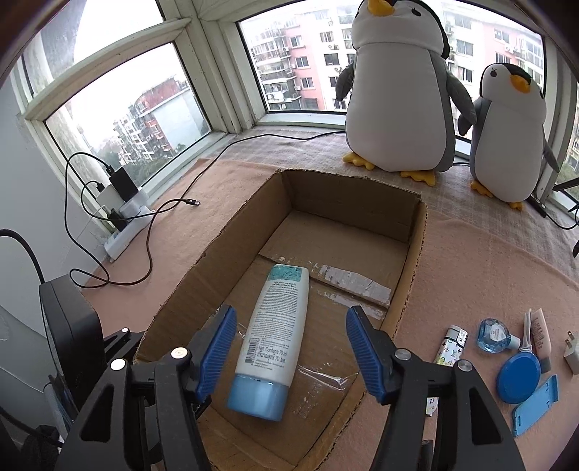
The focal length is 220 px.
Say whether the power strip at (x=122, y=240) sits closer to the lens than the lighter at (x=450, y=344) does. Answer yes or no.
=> No.
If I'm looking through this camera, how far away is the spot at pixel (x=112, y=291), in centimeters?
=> 29.1 cm.
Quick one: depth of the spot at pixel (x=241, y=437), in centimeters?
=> 13.8 cm.
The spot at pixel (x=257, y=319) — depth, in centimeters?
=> 18.0 cm.
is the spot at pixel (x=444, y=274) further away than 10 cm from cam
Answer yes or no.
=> Yes.
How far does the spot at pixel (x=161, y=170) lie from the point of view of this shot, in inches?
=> 18.1 in.
